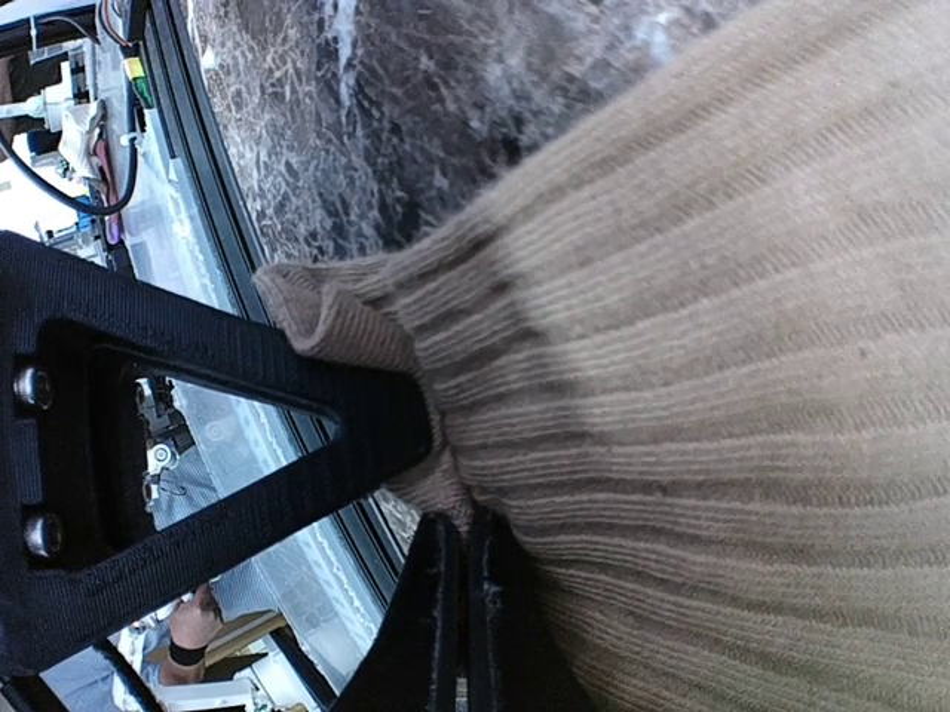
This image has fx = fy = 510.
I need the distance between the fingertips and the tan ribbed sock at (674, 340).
48 mm
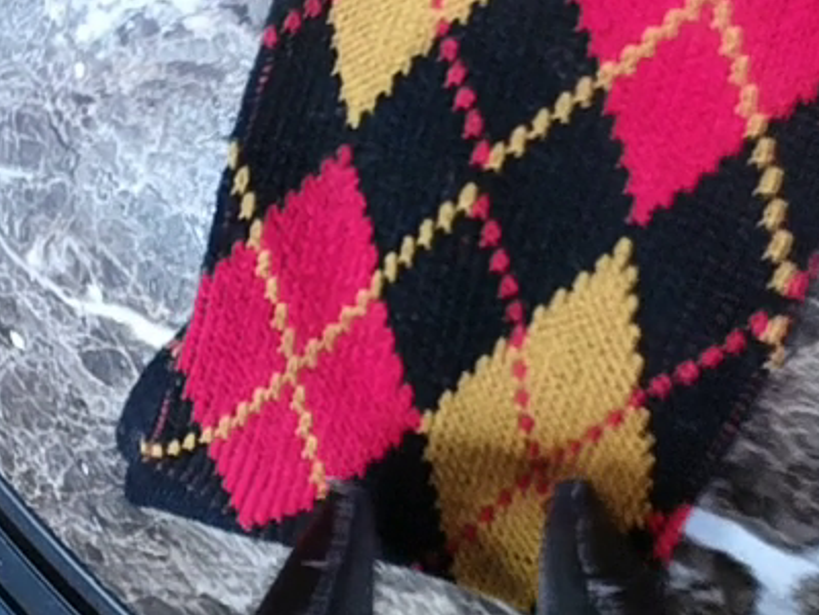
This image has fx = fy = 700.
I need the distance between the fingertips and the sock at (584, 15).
61 mm
